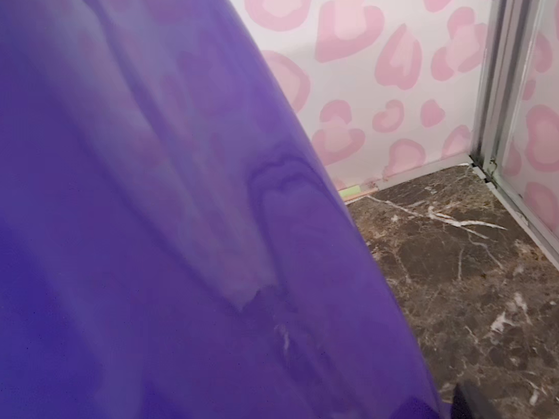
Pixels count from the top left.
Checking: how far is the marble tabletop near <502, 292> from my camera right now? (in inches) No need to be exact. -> 11
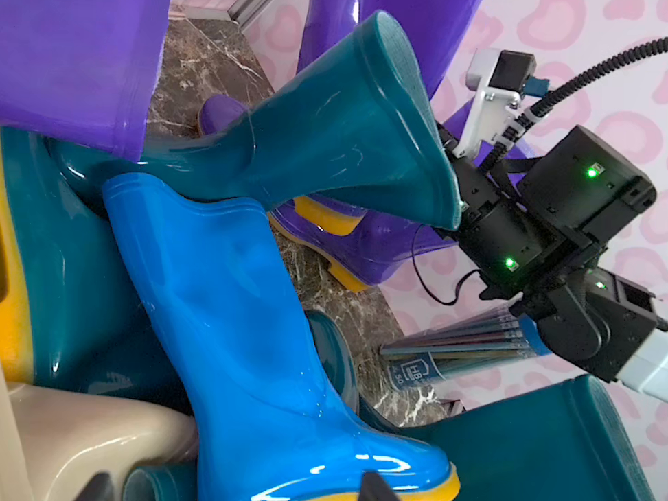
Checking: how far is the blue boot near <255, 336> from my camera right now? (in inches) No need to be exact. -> 13
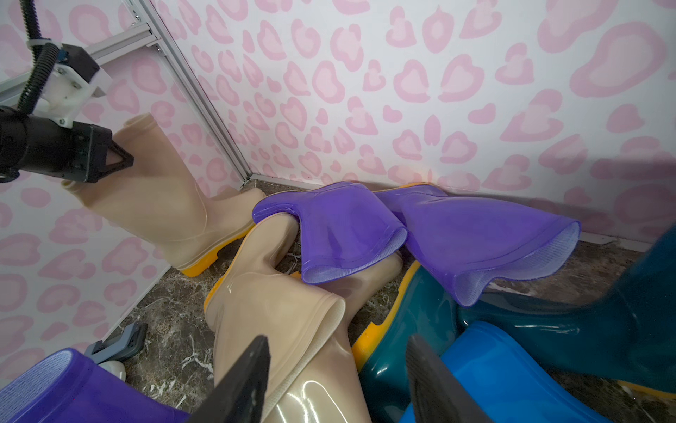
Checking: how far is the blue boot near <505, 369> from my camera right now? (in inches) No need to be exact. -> 10
